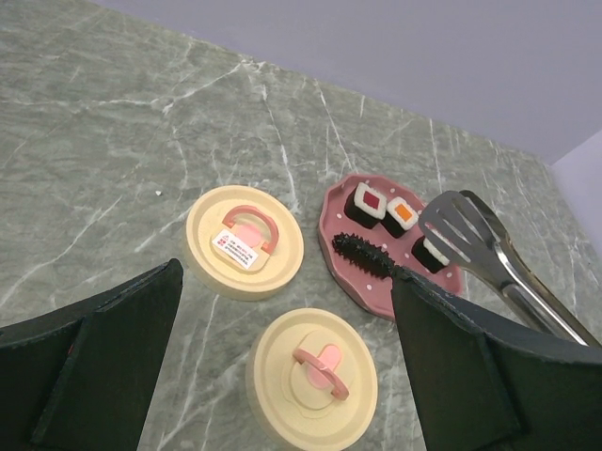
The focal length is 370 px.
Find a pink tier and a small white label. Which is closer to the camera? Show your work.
Pink tier: at (371, 291), depth: about 38.8 cm
Small white label: at (227, 241), depth: about 33.2 cm
Depths: 33.2 < 38.8
Closer to the camera: small white label
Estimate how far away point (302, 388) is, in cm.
29.4
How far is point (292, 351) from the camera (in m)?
0.310
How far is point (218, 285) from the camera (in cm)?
31.5
